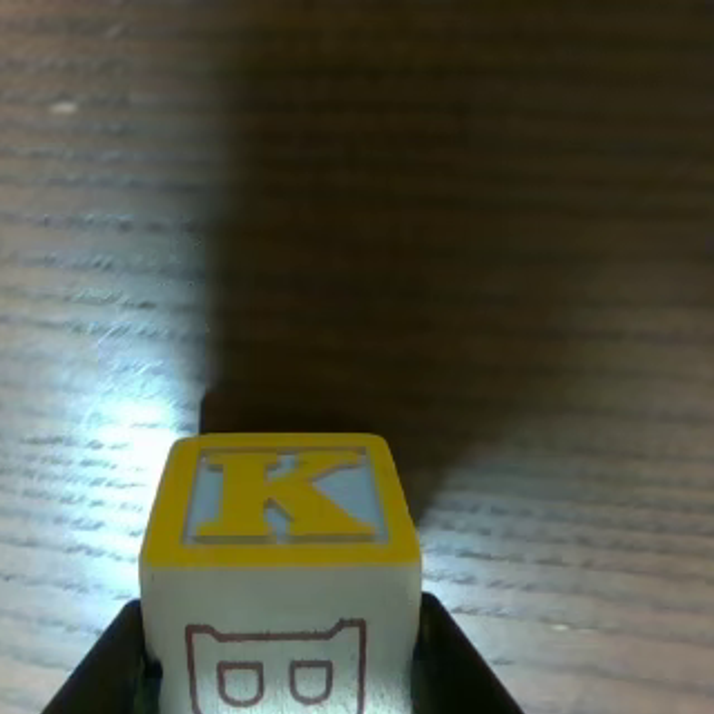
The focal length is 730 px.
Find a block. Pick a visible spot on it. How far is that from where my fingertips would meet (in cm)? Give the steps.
Where the fingertips would meet: pixel (268, 664), depth: about 9.5 cm
Block: pixel (280, 561), depth: about 7.3 cm
Ahead = object depth - fingertip depth = 7.3 - 9.5 = -2.2 cm
Right of the fingertips: about 0.1 cm
Down from the fingertips: about -1.8 cm
Distance = sqrt(ahead^2 + right^2 + down^2) = sqrt((-2.2)^2 + 0.1^2 + (-1.8)^2) = 2.8 cm
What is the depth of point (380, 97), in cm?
8.7
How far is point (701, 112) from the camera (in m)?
0.084
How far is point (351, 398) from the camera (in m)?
0.101
